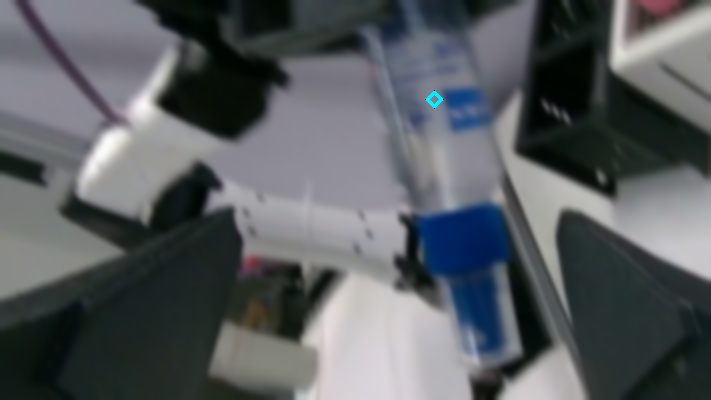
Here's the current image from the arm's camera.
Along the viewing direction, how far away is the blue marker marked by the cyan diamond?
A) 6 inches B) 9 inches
A
